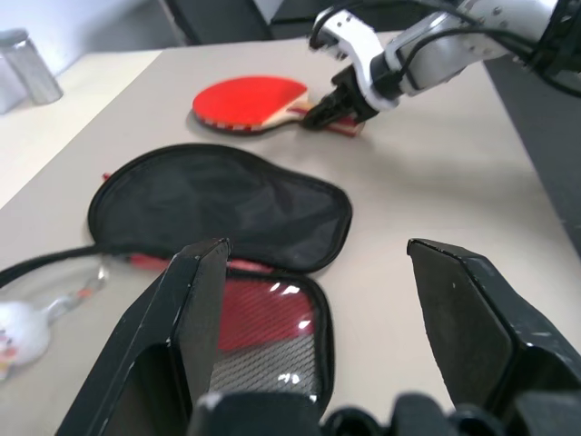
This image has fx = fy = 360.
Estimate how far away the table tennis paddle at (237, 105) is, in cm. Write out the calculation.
Physical span ≈ 16.6 cm
Endpoints: (192, 109), (308, 100)
Apparent span = sqrt((308 - 192)^2 + (109 - 100)^2) = 116 px
Distance from the camera = focal length * physical span / apparent span = 360 * 16.6 / 116 = 51.5 cm
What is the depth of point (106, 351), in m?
0.060
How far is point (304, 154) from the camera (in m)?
0.412
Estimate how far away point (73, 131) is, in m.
0.549
